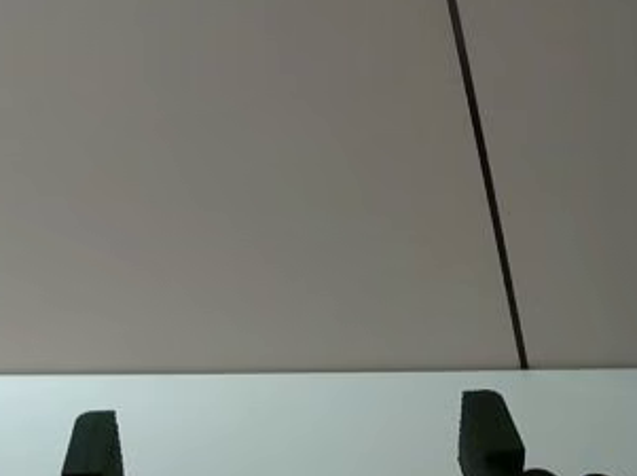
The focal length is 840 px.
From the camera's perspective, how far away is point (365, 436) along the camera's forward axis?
1.672 feet

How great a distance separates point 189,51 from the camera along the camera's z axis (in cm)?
44.8

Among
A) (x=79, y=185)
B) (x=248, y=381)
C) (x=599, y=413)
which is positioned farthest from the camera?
(x=248, y=381)

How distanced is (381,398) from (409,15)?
0.245 m

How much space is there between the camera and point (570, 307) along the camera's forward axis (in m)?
0.484

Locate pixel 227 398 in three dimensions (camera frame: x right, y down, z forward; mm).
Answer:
(-62, 108, 571)

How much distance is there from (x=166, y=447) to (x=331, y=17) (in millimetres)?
302

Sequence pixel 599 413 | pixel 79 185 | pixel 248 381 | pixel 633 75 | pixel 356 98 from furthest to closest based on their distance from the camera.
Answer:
pixel 248 381 → pixel 79 185 → pixel 599 413 → pixel 356 98 → pixel 633 75

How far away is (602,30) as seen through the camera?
0.381 metres

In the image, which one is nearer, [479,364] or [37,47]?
[37,47]

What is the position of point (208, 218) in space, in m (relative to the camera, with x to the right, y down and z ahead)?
(-0.069, -0.012, 0.516)

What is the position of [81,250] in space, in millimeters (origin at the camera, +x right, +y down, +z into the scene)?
(-162, 8, 563)

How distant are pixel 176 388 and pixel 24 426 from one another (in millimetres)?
118

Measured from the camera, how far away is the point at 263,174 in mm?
485

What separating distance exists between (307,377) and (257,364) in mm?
41

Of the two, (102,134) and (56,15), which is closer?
(56,15)

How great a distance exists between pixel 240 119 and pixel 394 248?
0.385 feet

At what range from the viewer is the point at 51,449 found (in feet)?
1.894

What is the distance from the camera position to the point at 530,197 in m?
0.446

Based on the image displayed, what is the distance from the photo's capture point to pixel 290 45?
42.9cm

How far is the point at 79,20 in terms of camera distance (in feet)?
1.490

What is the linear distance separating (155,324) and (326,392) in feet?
0.433
